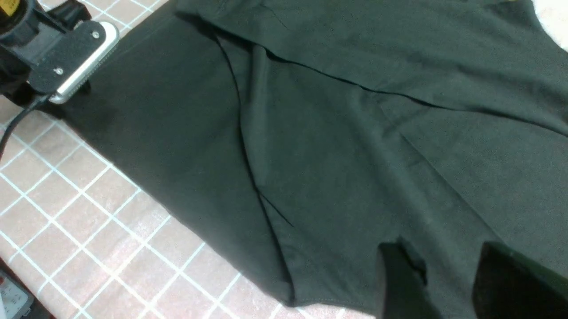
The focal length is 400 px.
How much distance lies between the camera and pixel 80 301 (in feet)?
1.231

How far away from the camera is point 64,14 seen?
35.8 centimetres

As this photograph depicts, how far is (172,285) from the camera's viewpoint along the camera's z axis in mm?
379

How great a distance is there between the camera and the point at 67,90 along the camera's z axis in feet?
1.117

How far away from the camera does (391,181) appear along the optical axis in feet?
1.368

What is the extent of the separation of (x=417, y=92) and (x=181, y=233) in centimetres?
30.5

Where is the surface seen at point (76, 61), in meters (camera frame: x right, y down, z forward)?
(-0.183, -0.090, 0.344)

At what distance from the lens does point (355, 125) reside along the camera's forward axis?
450mm

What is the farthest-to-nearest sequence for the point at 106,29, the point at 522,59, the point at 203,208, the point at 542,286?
the point at 522,59, the point at 203,208, the point at 106,29, the point at 542,286

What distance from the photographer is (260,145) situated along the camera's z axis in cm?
44.0

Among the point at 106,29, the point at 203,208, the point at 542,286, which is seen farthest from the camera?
the point at 203,208

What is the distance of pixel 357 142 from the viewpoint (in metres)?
0.440

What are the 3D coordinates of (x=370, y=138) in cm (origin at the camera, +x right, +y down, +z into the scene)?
(8.6, -3.1, 44.1)

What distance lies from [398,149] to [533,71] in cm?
19.9

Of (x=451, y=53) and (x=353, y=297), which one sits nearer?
(x=353, y=297)

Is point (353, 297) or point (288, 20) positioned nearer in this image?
point (353, 297)

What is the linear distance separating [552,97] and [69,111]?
558 mm

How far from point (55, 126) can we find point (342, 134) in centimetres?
33.0

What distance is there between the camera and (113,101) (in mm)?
479

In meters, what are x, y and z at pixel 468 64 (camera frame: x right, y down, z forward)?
(0.212, -0.123, 0.486)

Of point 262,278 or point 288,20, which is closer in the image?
point 262,278

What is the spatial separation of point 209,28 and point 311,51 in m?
0.141

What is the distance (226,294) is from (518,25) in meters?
0.475
